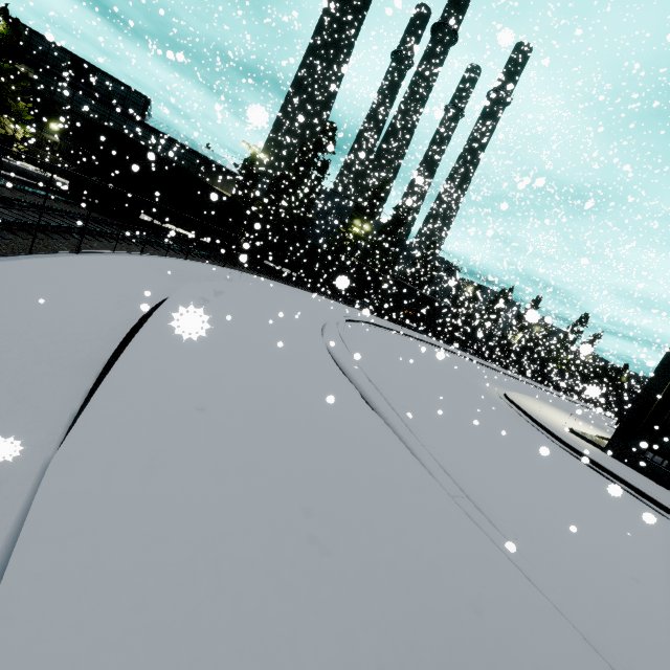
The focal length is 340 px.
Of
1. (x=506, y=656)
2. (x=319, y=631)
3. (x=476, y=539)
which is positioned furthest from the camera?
(x=476, y=539)

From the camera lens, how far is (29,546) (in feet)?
6.93

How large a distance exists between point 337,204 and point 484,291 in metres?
41.4

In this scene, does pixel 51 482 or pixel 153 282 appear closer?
pixel 51 482

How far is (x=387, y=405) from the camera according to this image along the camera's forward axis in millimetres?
8273

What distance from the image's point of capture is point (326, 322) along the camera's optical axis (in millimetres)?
16562

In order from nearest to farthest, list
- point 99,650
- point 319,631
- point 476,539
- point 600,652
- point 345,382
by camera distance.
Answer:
1. point 99,650
2. point 319,631
3. point 600,652
4. point 476,539
5. point 345,382

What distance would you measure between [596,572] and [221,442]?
21.3 ft

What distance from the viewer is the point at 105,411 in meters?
3.58

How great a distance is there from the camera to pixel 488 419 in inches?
523

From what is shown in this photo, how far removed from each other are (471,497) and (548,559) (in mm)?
1449

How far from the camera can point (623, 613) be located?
4789mm

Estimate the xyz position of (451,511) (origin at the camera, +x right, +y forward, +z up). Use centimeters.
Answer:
(167, 480, -253)

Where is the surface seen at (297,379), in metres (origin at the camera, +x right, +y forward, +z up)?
(-0.79, 7.14, -0.95)

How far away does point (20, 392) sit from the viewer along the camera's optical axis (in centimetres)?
362

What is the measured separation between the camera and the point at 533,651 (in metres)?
3.08

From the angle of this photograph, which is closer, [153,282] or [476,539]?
[476,539]

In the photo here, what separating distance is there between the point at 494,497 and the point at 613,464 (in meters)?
12.4

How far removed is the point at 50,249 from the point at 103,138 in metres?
7.73

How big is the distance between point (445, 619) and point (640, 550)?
24.6ft

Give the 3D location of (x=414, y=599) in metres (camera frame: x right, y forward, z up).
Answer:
(0.72, 3.05, -2.41)

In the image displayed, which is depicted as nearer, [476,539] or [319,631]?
[319,631]

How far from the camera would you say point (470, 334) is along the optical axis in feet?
160
